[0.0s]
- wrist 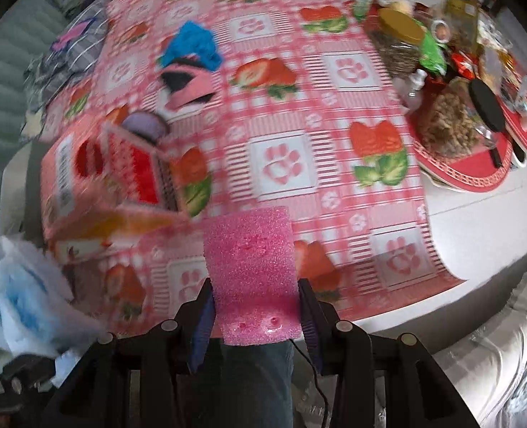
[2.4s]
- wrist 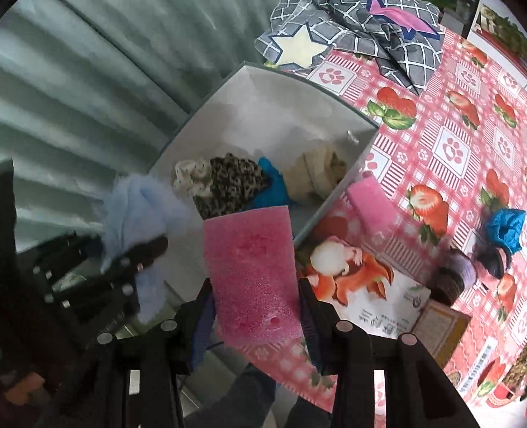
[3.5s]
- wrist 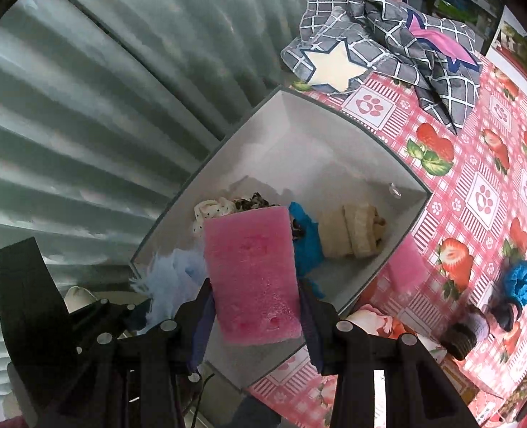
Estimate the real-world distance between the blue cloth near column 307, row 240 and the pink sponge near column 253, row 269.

16 cm

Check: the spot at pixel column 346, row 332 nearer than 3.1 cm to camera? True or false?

False

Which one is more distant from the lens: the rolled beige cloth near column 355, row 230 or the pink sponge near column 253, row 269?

The rolled beige cloth

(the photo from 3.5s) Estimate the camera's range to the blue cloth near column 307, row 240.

25 cm

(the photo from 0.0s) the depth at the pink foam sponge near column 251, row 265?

10 cm

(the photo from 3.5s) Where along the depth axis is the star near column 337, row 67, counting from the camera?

29 cm

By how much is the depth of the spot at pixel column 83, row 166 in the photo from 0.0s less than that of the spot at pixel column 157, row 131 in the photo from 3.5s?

50 cm

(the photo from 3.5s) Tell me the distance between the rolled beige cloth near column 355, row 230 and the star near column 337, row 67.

27 cm

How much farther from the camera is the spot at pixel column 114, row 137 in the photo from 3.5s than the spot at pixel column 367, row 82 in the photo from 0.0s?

27 cm

